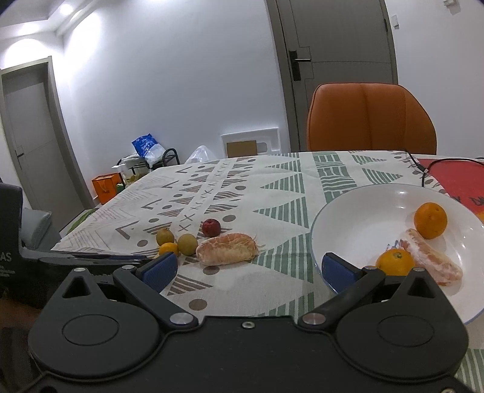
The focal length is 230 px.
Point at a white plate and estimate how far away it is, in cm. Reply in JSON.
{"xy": [355, 227], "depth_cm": 23.3}
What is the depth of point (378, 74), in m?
1.252
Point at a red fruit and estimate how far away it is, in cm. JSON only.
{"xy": [210, 227], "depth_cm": 28.7}
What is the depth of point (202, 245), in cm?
25.2
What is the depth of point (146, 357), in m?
0.039
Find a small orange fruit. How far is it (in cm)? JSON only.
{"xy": [395, 262], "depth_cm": 15.1}
